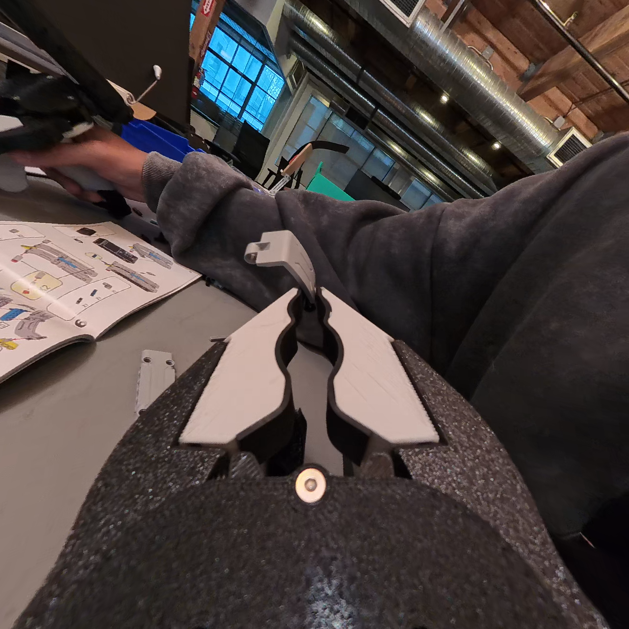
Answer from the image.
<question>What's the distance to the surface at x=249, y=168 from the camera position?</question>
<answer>3434 millimetres from the camera.</answer>
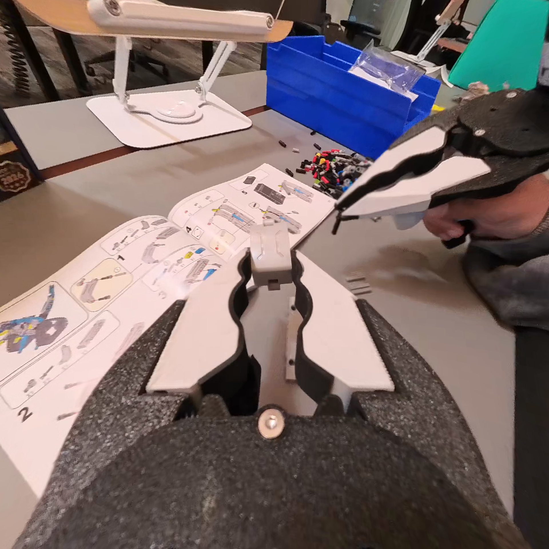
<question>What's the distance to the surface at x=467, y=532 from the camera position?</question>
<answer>38 millimetres from the camera.</answer>
